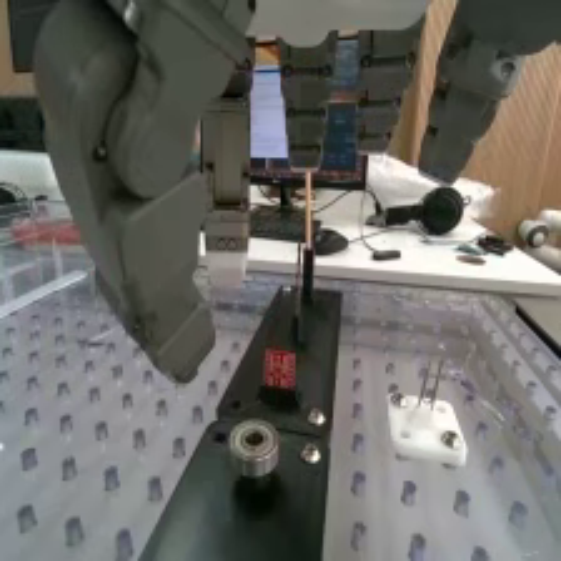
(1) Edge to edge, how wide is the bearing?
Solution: 2.0cm
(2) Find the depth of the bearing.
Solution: 15.4cm
